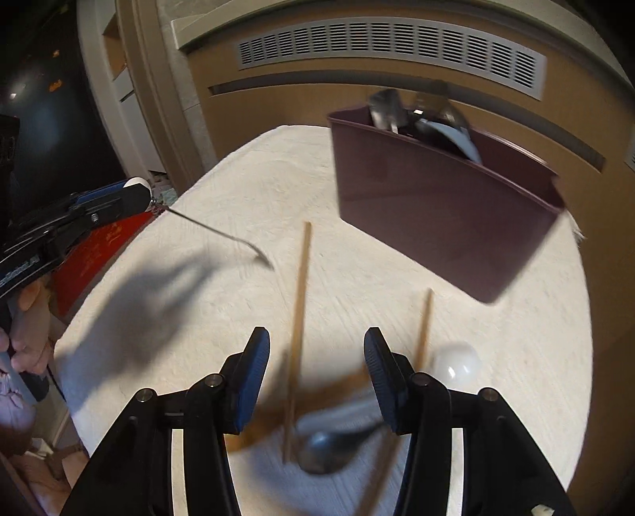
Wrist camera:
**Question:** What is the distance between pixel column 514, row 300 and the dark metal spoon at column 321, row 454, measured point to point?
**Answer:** approximately 196 millimeters

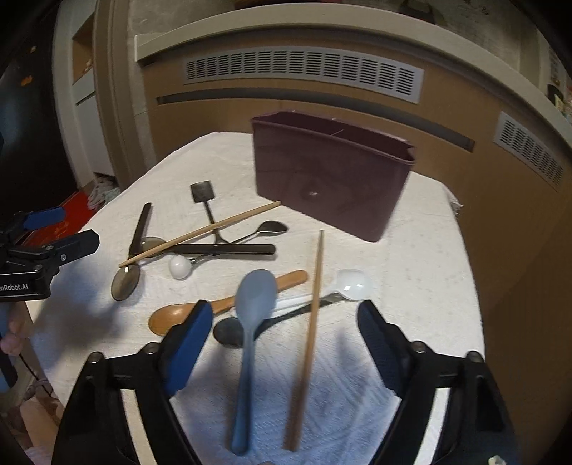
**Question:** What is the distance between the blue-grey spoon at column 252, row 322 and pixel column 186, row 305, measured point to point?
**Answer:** approximately 62 millimeters

